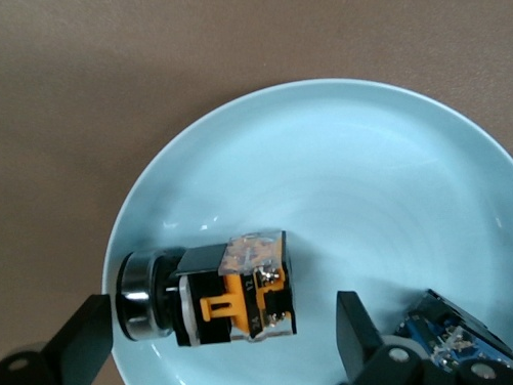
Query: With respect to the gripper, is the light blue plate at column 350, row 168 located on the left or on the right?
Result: right
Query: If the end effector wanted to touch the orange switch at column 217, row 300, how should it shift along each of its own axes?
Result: 0.1in left, 0.4in up, 0.7in back
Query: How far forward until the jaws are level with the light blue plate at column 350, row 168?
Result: approx. 0.4in
